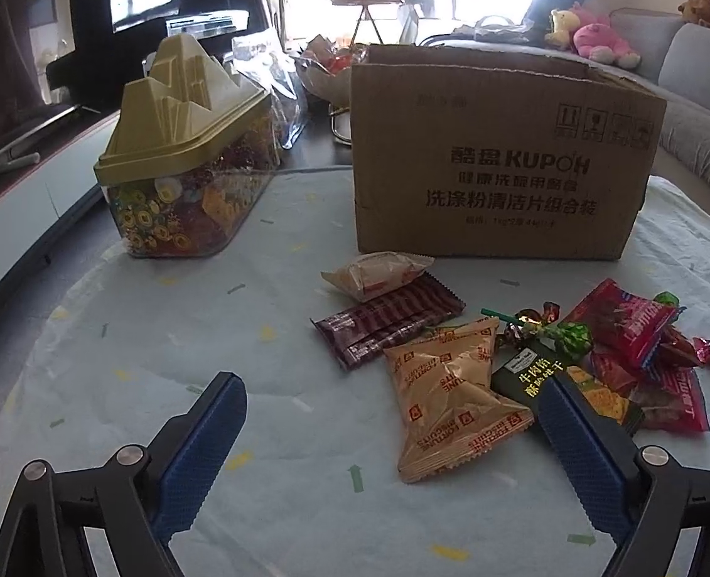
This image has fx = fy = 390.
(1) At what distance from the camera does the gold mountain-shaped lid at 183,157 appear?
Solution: 10.3 inches
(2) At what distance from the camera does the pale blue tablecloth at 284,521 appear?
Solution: 6.1 inches
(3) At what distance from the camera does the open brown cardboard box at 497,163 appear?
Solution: 9.5 inches
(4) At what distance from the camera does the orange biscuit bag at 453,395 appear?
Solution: 6.5 inches
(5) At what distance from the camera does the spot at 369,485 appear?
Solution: 6.7 inches
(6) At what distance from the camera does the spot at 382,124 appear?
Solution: 9.2 inches
